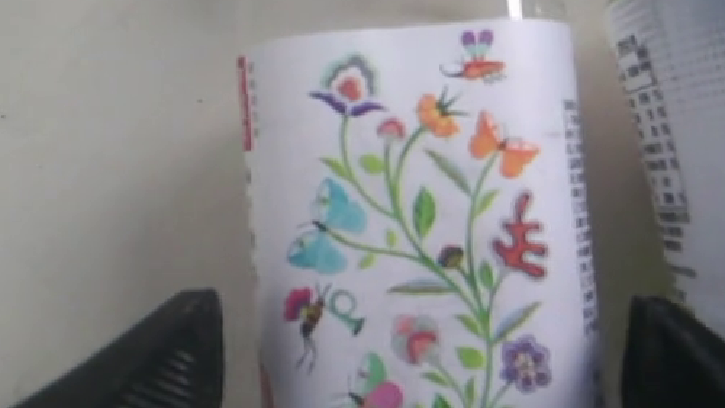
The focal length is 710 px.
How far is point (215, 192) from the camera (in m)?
0.187
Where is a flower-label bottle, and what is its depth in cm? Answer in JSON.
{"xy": [429, 311], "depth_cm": 11.3}
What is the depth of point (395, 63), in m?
0.114
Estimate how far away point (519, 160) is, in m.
0.115
